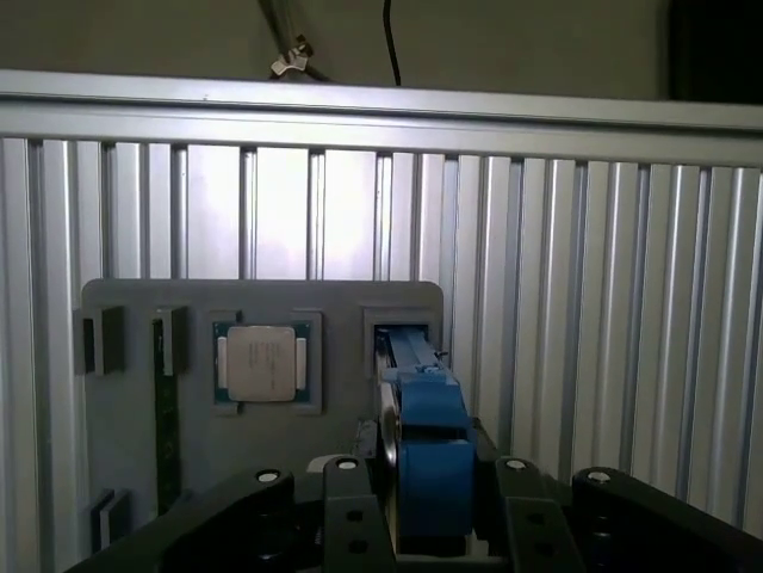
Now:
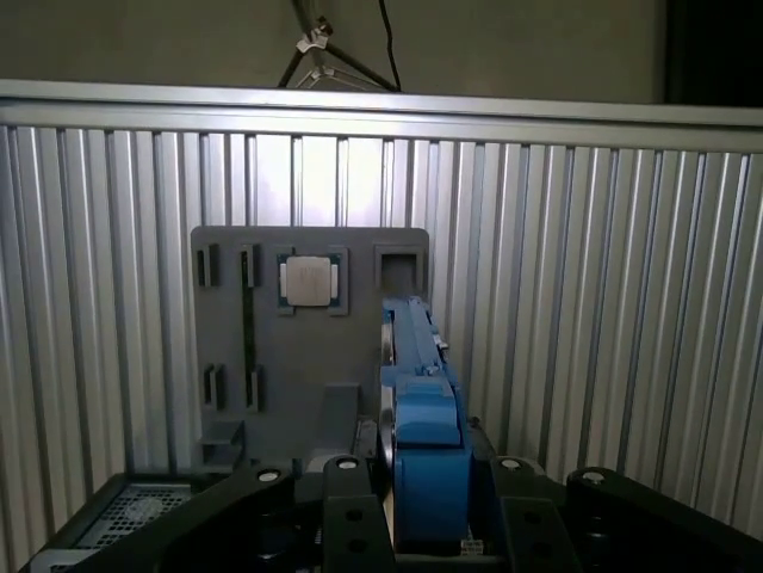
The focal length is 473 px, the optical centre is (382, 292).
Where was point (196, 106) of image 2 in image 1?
[96, 104]
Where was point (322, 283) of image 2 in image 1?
[282, 367]
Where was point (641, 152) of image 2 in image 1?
[743, 174]
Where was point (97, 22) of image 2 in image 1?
[55, 48]
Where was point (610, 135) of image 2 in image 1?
[699, 150]
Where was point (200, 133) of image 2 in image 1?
[104, 142]
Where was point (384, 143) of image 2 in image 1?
[378, 159]
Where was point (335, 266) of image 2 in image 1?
[302, 341]
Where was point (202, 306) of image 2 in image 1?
[98, 402]
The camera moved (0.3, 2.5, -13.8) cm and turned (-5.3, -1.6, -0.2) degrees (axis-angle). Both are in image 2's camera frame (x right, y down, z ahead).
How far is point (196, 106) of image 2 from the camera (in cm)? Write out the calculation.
Match in image 1: (96, 104)
Lens distortion: small
Corrected for the turn = (96, 104) rotated by (5.3, 1.6, 0.2) degrees = (103, 54)
Disparity in x = 103 − 196 = -93 px
Pixels from centre = 103 − 382 = -279 px
Depth = (focal length × move right − pixels from centre × move ahead) ÷ disparity = (473 × 0.3 − (-279) × (-13.8)) ÷ (-93) = (141.9 − 3850.2) ÷ (-93) = -3708.3 ÷ (-93) = 39.9 cm
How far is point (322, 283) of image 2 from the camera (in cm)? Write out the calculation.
Match in image 1: (282, 367)
Lens distortion: small
Corrected for the turn = (282, 367) rotated by (5.3, 1.6, 0.2) degrees = (296, 322)
Disparity in y = 322 − 283 = 39 px
Pixels from centre = 322 − 292 = 30 px
Depth = (focal length × move down − pixels from centre × move ahead) ÷ disparity = (473 × 2.5 − 30 × (-13.8)) ÷ 39 = (1182.5 − (-414)) ÷ 39 = 1596.5 ÷ 39 = 40.9 cm
